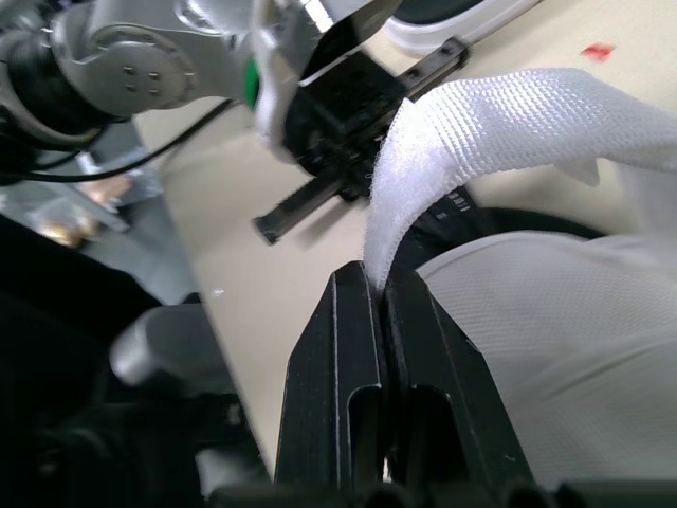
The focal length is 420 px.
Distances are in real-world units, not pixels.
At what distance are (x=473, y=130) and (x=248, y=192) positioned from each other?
0.222 meters

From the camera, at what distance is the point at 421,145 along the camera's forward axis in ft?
0.253

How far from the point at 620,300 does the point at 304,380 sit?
0.301 feet

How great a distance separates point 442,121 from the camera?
0.076 metres

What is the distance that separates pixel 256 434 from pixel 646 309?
168 millimetres

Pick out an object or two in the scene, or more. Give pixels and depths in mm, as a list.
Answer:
- white strap [475,116]: 76 mm

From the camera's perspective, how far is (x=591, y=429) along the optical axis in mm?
88

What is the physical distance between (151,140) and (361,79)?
24.9 centimetres

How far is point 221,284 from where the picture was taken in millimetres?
249

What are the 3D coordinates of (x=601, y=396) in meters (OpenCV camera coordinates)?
(0.058, 0.031, 0.090)

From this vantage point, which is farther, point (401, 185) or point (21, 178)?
point (21, 178)

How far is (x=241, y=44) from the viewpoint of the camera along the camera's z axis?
189mm

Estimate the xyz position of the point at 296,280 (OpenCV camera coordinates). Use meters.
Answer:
(-0.023, 0.015, 0.229)

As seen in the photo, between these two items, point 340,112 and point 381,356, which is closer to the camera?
point 381,356

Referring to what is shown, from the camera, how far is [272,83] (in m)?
0.169

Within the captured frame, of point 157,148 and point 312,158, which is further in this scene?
point 157,148

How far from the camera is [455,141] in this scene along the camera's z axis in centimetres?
7.4

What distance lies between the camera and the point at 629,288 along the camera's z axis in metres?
0.110
